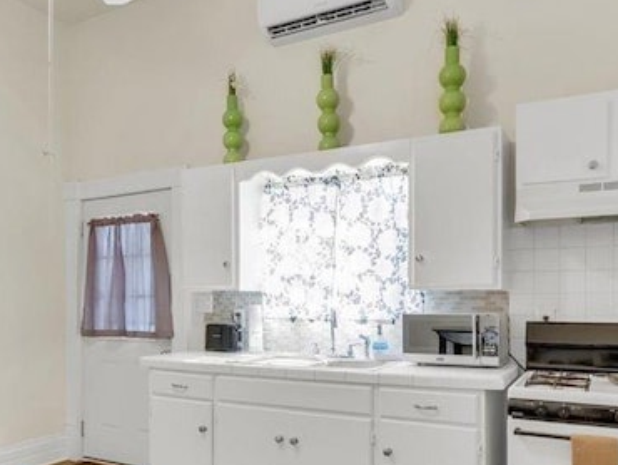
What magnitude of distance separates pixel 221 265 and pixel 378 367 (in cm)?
122

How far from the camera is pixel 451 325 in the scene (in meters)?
3.08

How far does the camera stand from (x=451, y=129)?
3.26 m

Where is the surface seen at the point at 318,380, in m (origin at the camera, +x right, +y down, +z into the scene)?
(0.04, 0.74, 3.02)

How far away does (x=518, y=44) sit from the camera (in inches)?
134

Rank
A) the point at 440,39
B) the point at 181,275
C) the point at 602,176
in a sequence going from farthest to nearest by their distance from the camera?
the point at 181,275, the point at 440,39, the point at 602,176

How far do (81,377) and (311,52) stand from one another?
3.01 metres

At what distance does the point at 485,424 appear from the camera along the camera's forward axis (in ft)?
8.77

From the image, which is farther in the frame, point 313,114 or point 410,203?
point 313,114

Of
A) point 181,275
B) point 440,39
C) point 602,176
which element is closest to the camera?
point 602,176

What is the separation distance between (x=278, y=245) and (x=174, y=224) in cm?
83

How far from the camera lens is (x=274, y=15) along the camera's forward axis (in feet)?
12.8

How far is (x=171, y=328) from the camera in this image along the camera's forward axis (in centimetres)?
430

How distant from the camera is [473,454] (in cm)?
266

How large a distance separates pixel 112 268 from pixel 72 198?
2.30ft

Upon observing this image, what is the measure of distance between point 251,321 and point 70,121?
233 centimetres

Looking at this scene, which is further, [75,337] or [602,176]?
[75,337]

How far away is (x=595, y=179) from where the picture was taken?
283cm

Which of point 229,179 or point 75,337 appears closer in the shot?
point 229,179

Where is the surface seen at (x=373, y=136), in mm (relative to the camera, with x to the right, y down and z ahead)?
(375, -561, 3726)

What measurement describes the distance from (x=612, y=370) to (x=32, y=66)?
4398 mm

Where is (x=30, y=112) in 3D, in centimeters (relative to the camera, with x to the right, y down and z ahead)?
(-212, -91, 467)

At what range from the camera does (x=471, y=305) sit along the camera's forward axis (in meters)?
3.37
